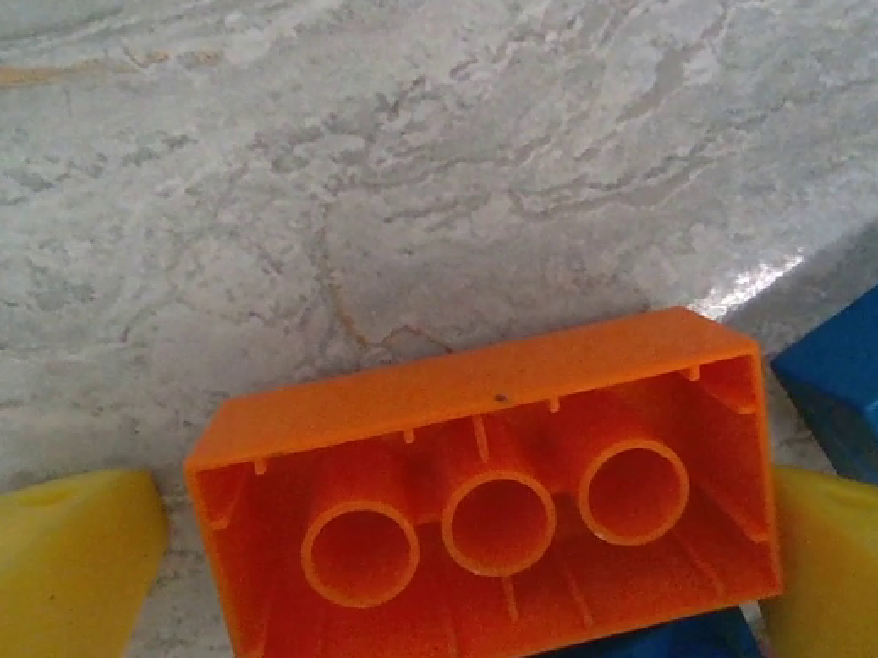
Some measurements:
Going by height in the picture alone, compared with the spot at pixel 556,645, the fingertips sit higher.
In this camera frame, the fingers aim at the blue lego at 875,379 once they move up.
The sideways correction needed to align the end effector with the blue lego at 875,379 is 2.1 inches to the right.
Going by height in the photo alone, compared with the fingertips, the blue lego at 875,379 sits higher.
